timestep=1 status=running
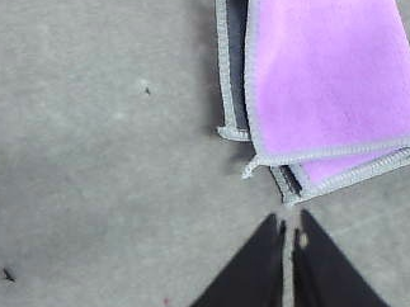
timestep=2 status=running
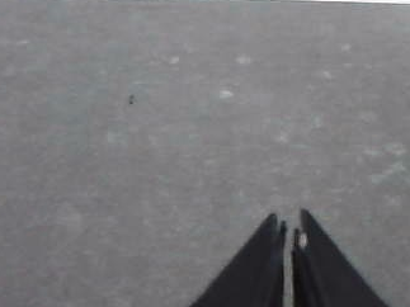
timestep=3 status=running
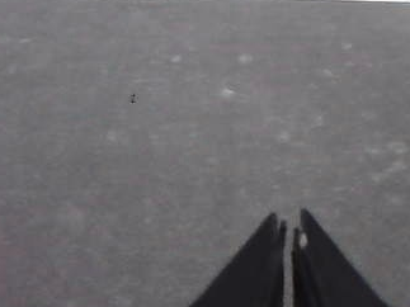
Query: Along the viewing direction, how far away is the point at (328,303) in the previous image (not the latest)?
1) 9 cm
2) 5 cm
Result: 1
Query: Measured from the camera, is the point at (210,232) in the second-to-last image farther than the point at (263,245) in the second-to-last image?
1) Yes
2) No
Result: 1
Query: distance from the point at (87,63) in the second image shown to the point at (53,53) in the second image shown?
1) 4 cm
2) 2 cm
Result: 1
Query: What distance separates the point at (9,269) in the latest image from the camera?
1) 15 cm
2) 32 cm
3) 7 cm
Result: 2
